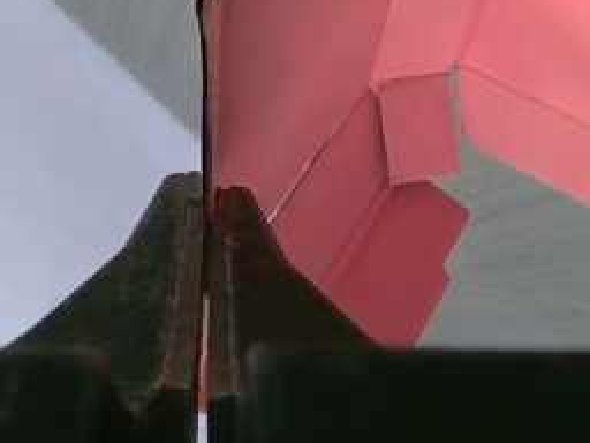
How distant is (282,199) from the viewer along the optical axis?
18.2 cm

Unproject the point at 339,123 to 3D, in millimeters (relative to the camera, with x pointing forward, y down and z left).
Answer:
(200, -22, -10)

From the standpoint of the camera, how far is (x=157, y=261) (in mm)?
108

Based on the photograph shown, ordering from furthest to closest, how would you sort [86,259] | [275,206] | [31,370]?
[86,259]
[275,206]
[31,370]

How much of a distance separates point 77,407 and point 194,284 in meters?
0.062

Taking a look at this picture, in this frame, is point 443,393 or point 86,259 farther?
point 86,259

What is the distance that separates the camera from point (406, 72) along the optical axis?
0.224 metres

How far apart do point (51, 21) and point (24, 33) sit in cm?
2.6

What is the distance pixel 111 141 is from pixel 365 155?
550mm

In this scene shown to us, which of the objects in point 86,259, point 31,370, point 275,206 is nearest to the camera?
point 31,370

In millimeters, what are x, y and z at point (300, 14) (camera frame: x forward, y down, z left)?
(151, -35, -1)

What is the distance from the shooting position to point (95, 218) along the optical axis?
733mm

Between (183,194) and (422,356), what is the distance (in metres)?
0.104

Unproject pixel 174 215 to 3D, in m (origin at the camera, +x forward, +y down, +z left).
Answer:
(0.126, -0.001, 0.017)

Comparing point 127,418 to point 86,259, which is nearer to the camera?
point 127,418

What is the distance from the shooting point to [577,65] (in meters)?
0.215

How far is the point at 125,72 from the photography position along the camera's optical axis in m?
0.723

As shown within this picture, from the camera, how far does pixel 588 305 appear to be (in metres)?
0.417

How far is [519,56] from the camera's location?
22.1cm

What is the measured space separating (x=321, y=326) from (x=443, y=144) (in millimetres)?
147

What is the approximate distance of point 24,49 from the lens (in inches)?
28.73
